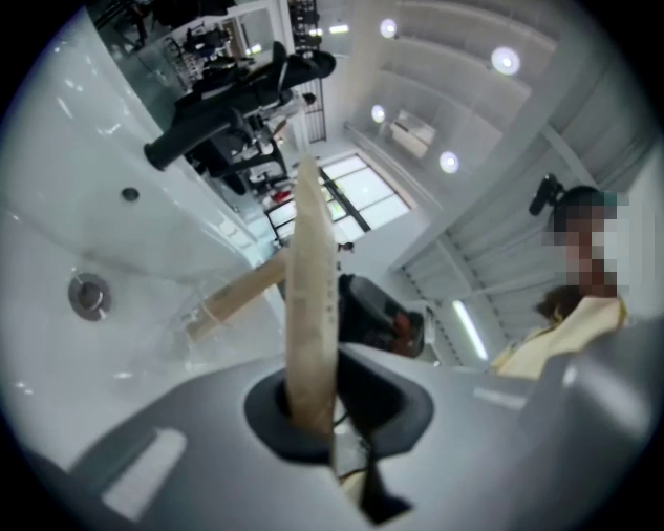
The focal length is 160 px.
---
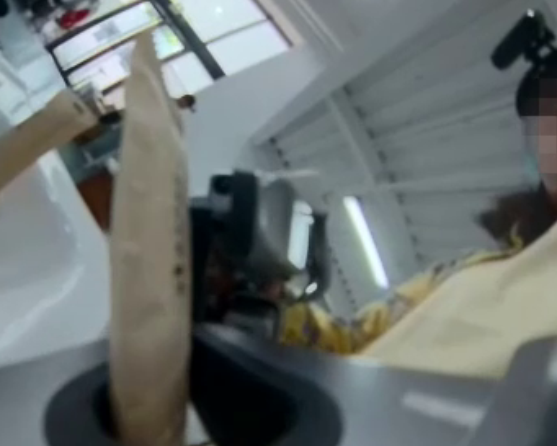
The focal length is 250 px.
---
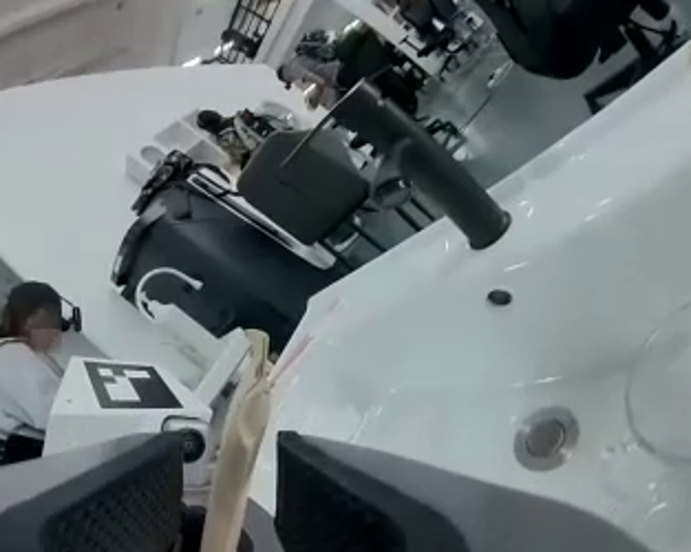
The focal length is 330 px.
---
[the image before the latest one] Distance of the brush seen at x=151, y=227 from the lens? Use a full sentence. The brush seen at x=151, y=227 is at a depth of 7 centimeters.
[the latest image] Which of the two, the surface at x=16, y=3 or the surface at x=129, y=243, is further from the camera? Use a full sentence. Seen from the camera, of the surface at x=16, y=3 and the surface at x=129, y=243 the further one is the surface at x=16, y=3.
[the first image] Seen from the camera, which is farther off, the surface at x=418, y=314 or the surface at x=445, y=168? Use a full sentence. When the surface at x=418, y=314 and the surface at x=445, y=168 are compared by camera distance, the farther is the surface at x=445, y=168.
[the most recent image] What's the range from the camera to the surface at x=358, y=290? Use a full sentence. The distance from the camera to the surface at x=358, y=290 comes out to 46 centimeters.
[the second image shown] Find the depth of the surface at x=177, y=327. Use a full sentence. Seen from the camera, the surface at x=177, y=327 lies at a depth of 8 centimeters.
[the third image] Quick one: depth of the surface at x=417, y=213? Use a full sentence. The surface at x=417, y=213 lies at roughly 169 centimeters from the camera.
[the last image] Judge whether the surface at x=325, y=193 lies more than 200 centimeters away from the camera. no
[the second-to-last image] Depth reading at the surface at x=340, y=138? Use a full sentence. From the lens, the surface at x=340, y=138 is about 269 centimeters away.
